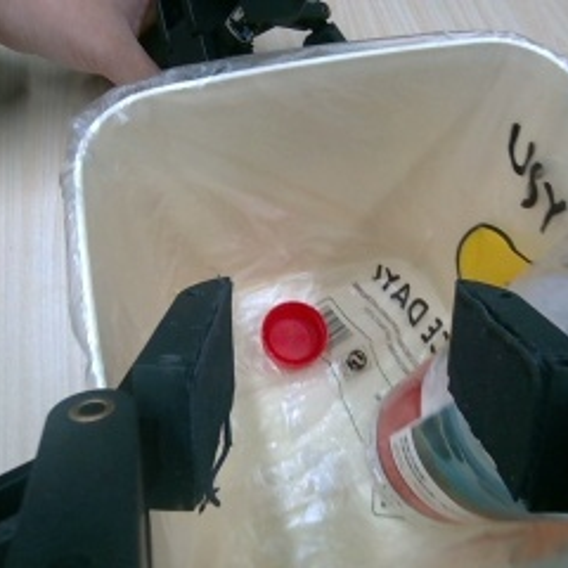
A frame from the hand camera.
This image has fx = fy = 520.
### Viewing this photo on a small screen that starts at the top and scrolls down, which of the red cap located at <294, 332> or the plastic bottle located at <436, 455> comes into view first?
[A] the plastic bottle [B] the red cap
[B]

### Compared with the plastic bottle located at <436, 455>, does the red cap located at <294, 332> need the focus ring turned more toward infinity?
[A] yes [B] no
[A]

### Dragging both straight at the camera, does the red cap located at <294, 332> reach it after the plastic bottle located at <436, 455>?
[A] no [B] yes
[B]

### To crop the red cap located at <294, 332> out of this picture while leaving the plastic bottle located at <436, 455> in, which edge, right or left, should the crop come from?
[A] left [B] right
[A]

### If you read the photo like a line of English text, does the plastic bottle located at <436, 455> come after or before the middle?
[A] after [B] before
[A]

